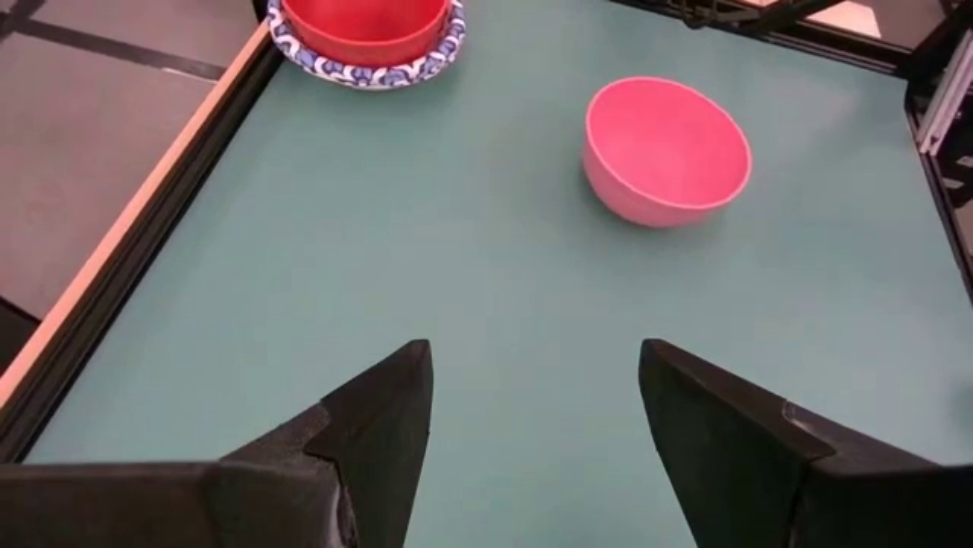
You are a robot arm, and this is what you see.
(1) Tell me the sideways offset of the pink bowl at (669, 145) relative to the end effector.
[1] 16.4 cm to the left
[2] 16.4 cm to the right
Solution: 2
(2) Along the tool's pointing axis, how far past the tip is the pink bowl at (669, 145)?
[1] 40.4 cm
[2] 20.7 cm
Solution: 1
